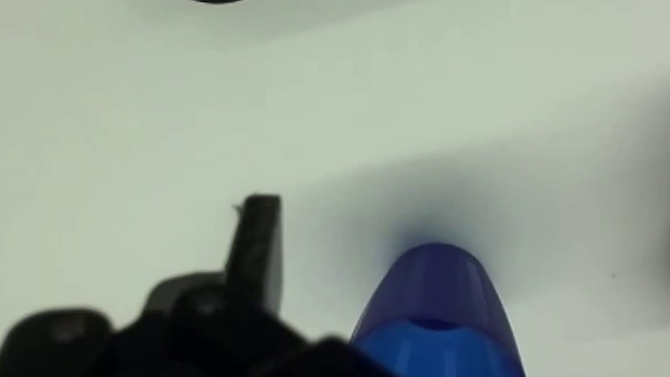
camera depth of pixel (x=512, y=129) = 37.1cm
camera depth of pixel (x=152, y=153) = 40.7cm
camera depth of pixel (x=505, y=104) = 36.5cm
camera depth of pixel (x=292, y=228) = 41.6cm
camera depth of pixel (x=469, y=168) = 38.4cm
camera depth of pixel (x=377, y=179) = 39.5cm
